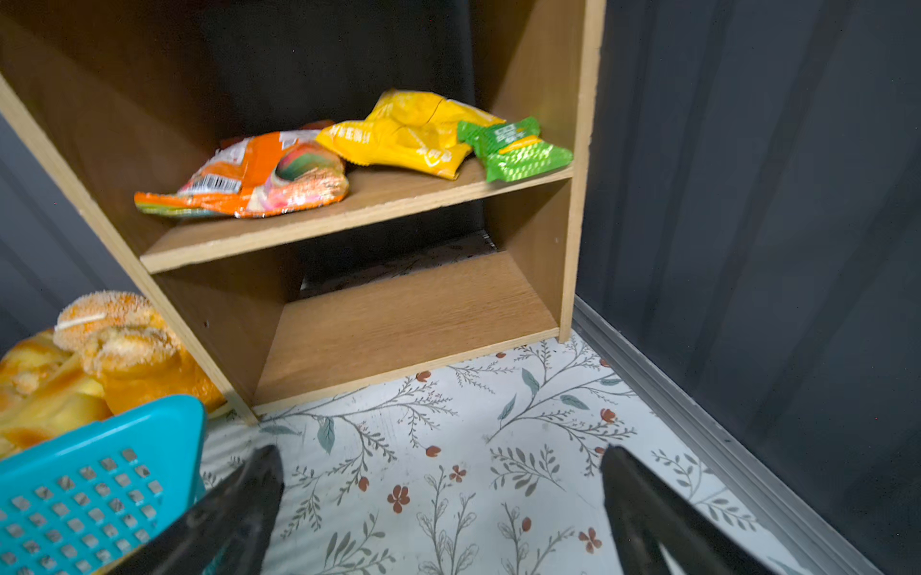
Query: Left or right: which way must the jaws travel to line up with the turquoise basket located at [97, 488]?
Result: Left
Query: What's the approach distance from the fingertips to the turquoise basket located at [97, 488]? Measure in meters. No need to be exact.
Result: 0.06m
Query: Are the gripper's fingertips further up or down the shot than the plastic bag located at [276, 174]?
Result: Down
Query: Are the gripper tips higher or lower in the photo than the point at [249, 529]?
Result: Higher
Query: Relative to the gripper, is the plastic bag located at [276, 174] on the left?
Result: Yes
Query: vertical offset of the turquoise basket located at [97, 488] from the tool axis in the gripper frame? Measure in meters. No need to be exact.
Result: Down 0.11m
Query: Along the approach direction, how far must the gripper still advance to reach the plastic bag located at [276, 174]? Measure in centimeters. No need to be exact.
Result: 19cm
